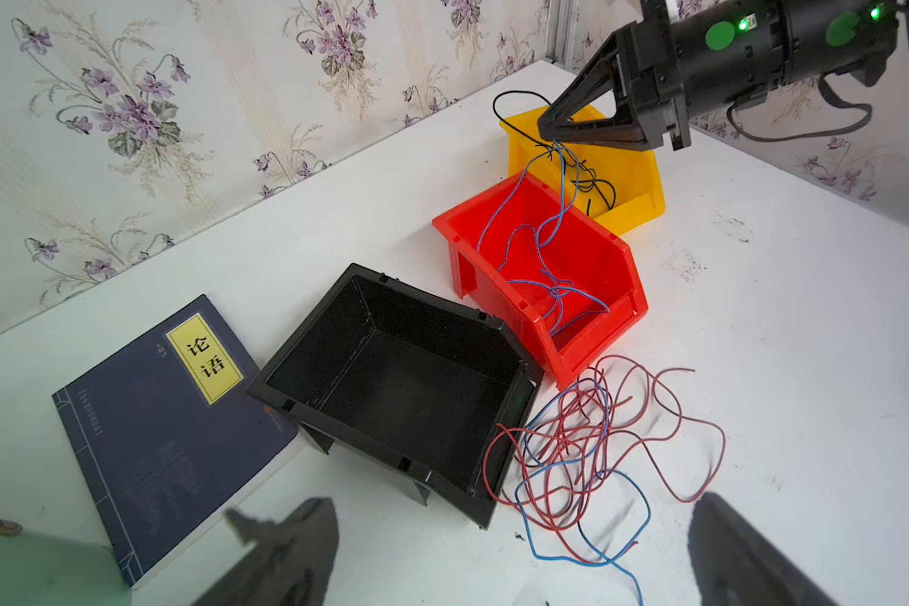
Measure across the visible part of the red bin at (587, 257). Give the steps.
Actual size: about 18.5 cm
Edge pixels: (468, 200), (616, 338)
Apparent size = sqrt((616 - 468)^2 + (338 - 200)^2) = 202 px
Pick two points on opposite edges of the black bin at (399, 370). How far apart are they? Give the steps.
Actual size: about 11.7 cm
Edge pixels: (369, 455), (459, 304)
Apparent size = sqrt((459 - 369)^2 + (455 - 304)^2) = 176 px
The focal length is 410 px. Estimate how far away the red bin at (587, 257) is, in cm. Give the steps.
Distance from the camera = focal length * actual size / apparent size = 410 * 18.5 / 202 = 37.5 cm
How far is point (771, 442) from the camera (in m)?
0.344
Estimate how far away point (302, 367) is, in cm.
30.9
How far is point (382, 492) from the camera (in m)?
0.309
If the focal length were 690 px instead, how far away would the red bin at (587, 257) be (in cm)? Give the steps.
Distance from the camera = focal length * actual size / apparent size = 690 * 18.5 / 202 = 63.2 cm
